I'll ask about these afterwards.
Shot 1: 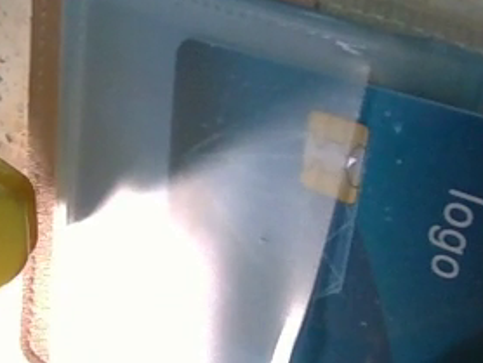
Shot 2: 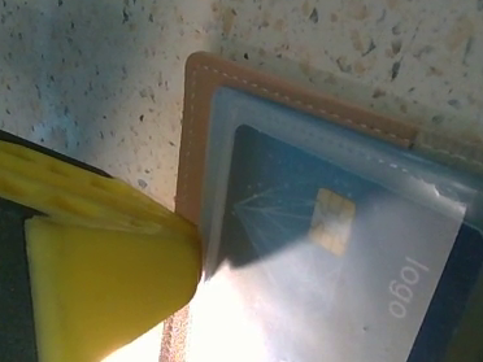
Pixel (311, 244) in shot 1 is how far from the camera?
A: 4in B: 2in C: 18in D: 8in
A: 4in
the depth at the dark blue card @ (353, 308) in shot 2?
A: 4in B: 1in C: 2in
A: 4in
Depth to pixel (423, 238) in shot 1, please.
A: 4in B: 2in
A: 4in
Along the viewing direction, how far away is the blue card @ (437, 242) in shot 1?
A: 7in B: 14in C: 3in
C: 3in
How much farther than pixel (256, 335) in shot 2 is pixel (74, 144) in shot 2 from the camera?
3in.
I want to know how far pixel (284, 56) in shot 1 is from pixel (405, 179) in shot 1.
1in.
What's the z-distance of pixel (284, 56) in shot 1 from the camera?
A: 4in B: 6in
A: 4in
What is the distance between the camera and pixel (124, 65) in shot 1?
5in.
